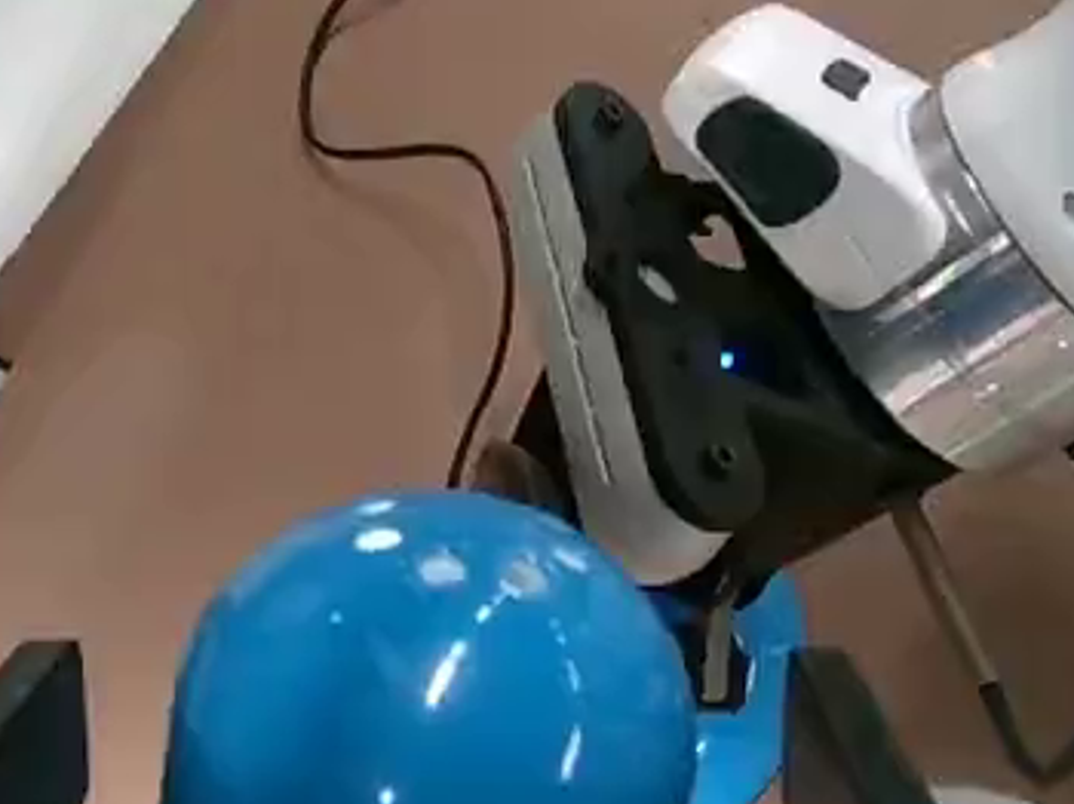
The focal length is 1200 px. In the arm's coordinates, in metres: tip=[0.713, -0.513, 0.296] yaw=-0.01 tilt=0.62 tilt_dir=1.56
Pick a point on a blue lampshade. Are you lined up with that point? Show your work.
Blue lampshade: pixel (421, 750)
Where the gripper would land if it went straight down: (442, 663)
Error right in the picture ≈ 0.001 m
Error up in the picture ≈ -0.015 m
Picture right, in the arm's axes = (cos(yaw), sin(yaw)) = (cos(-0.01), sin(-0.01)) = (1.000, -0.010)
Picture up, in the arm's axes = (-sin(yaw), cos(yaw)) = (0.010, 1.000)
Move = error right * picture right + error up * picture up = 0.001 * (1.000, -0.010) + (-0.015) * (0.010, 1.000) = (0.001, -0.015) m
Target = tip + move = (0.713, -0.513) + (0.001, -0.015) = (0.714, -0.528) m
Length of the move = sqrt(0.001^2 + (-0.015)^2) = 0.015 m
Lined up (within 0.02 m)? 0.015 < 0.02, so yes
